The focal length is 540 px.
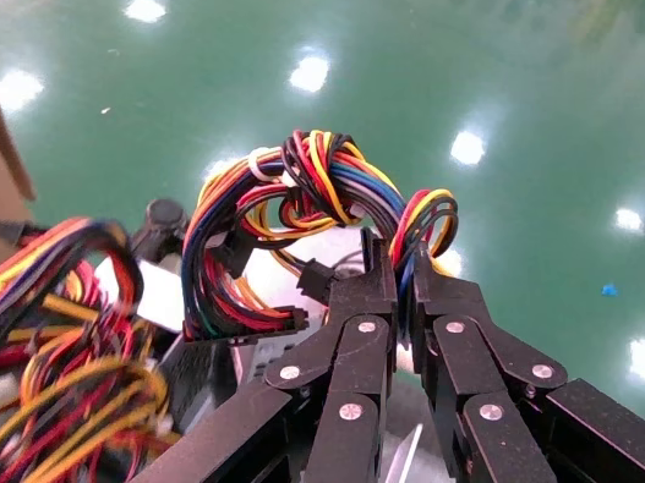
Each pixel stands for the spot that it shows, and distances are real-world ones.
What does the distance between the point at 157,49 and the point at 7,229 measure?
1.901 m

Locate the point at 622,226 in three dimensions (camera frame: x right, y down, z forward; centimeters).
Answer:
(124.3, -6.2, 211.5)

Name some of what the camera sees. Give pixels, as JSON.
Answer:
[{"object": "wires", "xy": [307, 188]}]

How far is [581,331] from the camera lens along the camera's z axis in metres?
1.682

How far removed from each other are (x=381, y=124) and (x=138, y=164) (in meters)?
0.937

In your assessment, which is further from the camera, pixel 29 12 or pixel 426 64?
pixel 426 64

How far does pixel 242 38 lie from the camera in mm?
2217

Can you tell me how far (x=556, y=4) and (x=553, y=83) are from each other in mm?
1124

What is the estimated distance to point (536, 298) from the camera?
5.662 ft

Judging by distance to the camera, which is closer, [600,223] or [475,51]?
[600,223]

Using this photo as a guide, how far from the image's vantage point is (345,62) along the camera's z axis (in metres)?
2.308

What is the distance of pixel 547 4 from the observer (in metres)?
3.477

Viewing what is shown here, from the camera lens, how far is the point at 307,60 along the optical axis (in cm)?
224.5

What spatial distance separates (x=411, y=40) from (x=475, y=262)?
1.362 metres

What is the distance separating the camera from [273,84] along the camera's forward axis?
6.798 ft

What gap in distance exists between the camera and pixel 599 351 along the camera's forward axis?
164.7 cm

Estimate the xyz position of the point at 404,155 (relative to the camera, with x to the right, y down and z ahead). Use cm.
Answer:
(31.4, -32.5, 201.8)

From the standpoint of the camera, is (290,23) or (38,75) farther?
(290,23)
